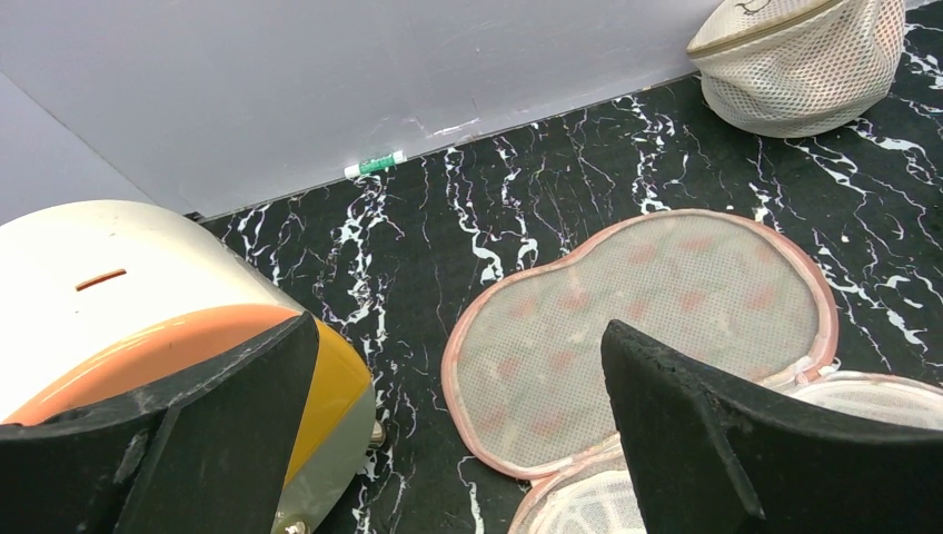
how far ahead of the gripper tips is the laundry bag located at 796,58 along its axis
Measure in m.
0.333 metres forward.
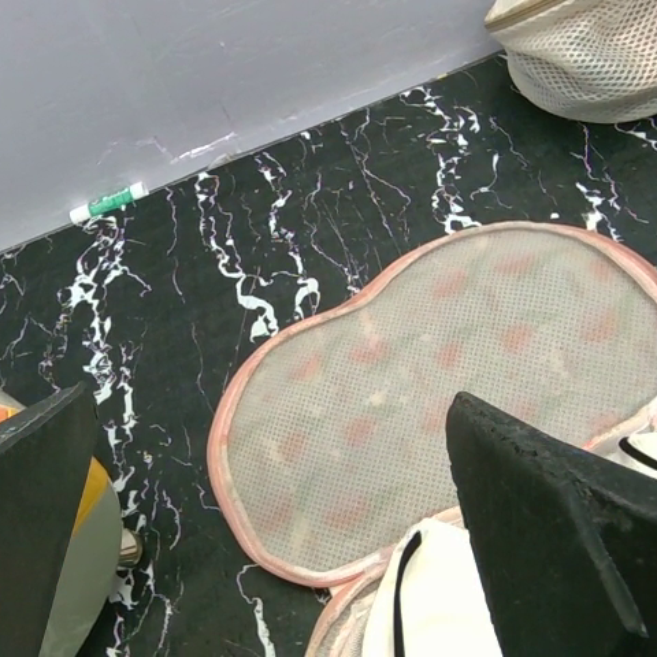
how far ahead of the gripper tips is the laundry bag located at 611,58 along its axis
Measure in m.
0.333 metres forward.
